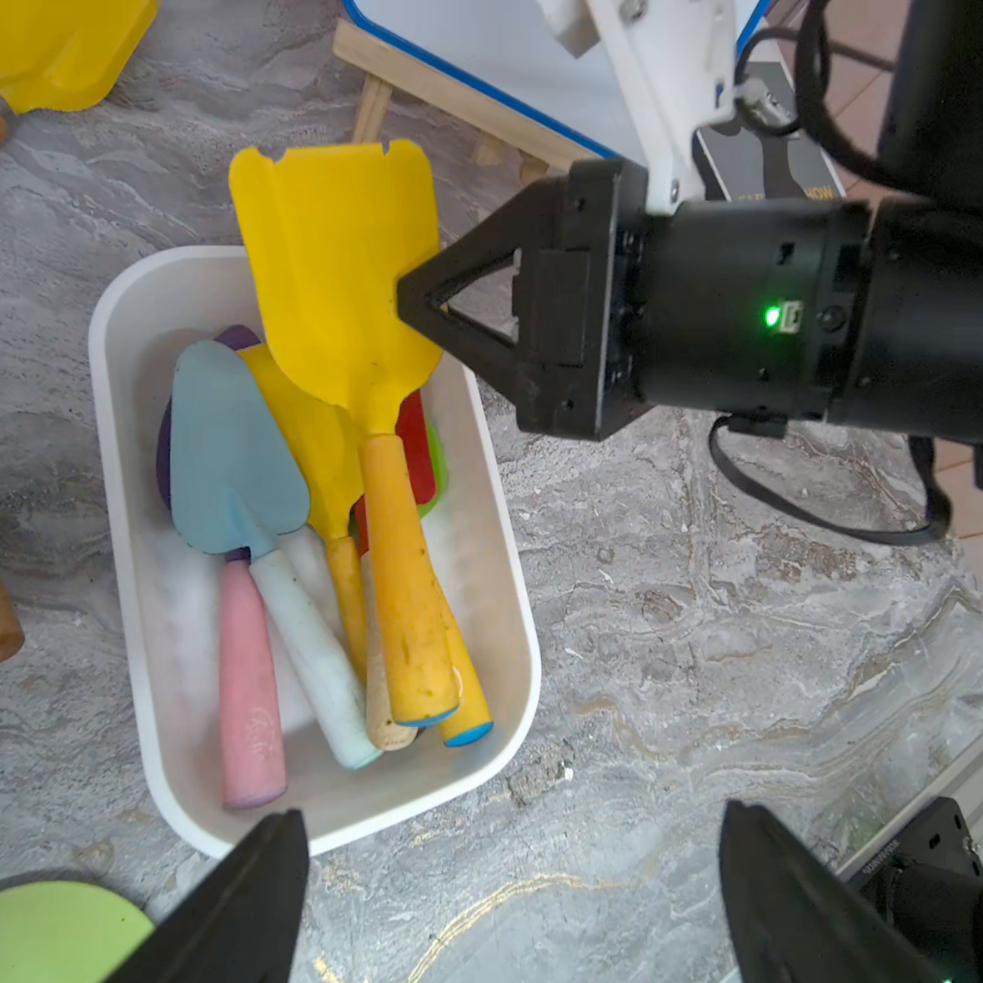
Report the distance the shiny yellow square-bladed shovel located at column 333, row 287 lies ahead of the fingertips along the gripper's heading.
I'd say 144 millimetres.
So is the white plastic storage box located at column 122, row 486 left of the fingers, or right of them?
That's left.
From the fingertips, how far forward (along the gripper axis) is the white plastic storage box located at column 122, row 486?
Approx. 134 millimetres.
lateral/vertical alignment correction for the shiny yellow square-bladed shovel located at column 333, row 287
62 millimetres to the left and 65 millimetres up, roughly.
